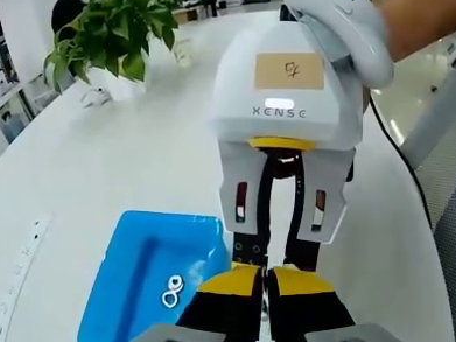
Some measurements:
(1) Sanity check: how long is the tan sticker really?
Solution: ~1.1 inches.
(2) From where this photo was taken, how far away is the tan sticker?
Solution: ~3.6 inches.
